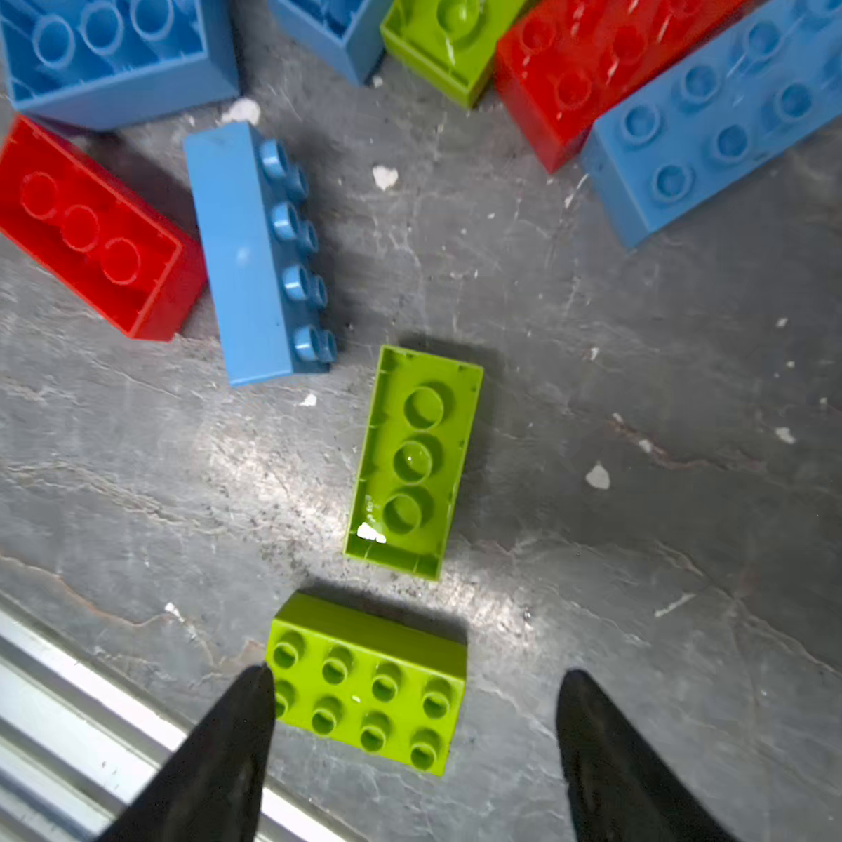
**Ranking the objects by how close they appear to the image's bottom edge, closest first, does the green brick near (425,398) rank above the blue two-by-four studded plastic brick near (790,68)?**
yes

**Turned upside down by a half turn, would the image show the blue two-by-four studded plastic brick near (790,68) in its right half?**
no

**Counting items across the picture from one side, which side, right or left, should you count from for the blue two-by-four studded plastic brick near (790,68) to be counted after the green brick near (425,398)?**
left

